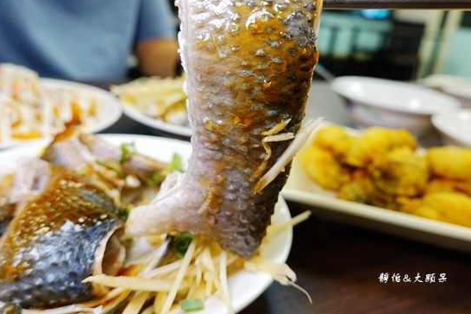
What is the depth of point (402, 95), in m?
0.40
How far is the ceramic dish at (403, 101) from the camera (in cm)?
41.6
